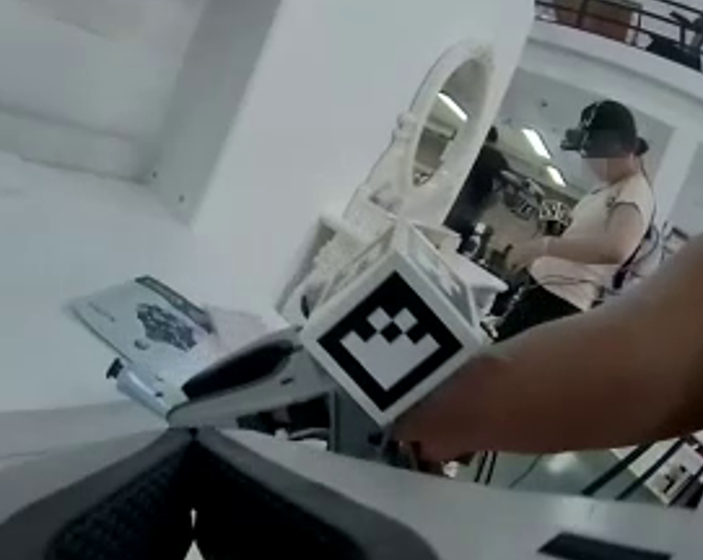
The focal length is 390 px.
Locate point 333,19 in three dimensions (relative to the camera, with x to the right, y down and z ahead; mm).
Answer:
(-2, -673, 928)

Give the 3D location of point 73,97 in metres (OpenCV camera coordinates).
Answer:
(-0.488, -0.345, 0.547)

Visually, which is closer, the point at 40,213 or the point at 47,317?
the point at 47,317

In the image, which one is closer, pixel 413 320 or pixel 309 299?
pixel 413 320

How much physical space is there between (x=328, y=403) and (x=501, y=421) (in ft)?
0.327

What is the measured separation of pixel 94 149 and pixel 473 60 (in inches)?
59.42

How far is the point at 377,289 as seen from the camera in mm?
195

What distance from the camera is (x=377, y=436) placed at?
0.727ft

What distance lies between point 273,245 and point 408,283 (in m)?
1.099

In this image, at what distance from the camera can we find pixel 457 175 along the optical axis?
1949 millimetres

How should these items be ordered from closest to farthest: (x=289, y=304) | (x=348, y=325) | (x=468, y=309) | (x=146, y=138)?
(x=348, y=325), (x=468, y=309), (x=146, y=138), (x=289, y=304)

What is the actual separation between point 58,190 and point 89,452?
61.2cm

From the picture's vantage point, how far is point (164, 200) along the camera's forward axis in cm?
71.1

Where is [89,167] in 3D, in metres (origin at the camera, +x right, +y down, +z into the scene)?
(-0.511, -0.228, 0.641)

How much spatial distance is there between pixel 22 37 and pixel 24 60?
4.3 cm

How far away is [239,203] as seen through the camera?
1.035 m

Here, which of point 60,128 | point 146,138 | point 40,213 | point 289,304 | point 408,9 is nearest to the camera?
point 40,213

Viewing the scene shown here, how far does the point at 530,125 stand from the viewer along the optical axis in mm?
4817

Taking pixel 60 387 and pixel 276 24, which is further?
pixel 276 24

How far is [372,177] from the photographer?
146.6 centimetres

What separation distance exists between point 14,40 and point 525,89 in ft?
16.830

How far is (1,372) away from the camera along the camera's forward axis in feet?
0.671

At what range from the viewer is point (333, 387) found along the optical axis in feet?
0.704
